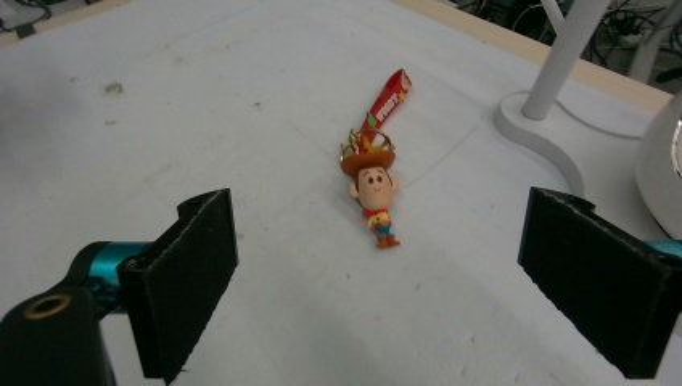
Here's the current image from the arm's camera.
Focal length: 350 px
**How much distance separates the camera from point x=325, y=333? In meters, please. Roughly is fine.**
Roughly 0.20 m.

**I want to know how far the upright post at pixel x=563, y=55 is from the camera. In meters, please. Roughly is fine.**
Roughly 0.25 m.

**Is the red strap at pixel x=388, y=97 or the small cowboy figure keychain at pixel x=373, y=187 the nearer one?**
The small cowboy figure keychain.

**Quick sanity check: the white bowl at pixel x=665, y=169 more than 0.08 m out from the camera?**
Yep.

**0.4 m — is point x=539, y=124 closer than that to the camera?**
Yep.

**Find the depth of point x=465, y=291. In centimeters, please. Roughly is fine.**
Roughly 22 cm.

